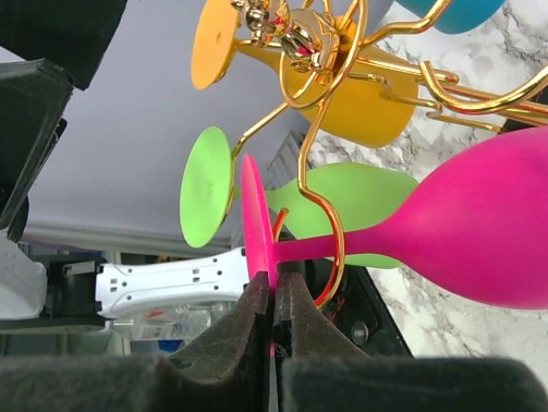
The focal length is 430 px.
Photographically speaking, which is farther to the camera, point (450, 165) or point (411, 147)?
point (411, 147)

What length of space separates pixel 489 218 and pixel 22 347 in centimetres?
217.4

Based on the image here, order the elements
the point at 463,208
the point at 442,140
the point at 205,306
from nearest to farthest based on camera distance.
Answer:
1. the point at 463,208
2. the point at 442,140
3. the point at 205,306

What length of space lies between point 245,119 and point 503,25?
403 millimetres

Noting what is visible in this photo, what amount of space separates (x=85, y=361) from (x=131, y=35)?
615 millimetres

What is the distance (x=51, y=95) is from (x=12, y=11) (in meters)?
0.085

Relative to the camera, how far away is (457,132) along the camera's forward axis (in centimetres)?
47.6

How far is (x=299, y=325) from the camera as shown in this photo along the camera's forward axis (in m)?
0.094

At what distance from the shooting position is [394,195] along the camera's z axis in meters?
0.305

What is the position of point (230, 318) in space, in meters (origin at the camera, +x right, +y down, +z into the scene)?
(-0.010, 0.026, 0.099)

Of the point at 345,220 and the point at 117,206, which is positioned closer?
the point at 345,220

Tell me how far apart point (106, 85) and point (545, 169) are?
0.589 metres

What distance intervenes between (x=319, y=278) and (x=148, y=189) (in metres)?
0.372

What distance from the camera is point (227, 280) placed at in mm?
512

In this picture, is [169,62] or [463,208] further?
[169,62]

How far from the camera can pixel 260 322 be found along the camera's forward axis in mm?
98

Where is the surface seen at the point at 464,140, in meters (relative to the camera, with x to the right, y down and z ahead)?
(0.211, -0.073, 0.467)

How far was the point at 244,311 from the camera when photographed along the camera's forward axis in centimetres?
10.4

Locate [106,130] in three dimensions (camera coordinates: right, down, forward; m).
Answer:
(-0.252, -0.113, 0.662)

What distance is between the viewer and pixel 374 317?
53.4 centimetres

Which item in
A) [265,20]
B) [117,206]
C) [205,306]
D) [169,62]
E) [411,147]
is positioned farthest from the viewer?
[205,306]

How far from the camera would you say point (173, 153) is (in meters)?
0.727

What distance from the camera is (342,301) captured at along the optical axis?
58.7 cm
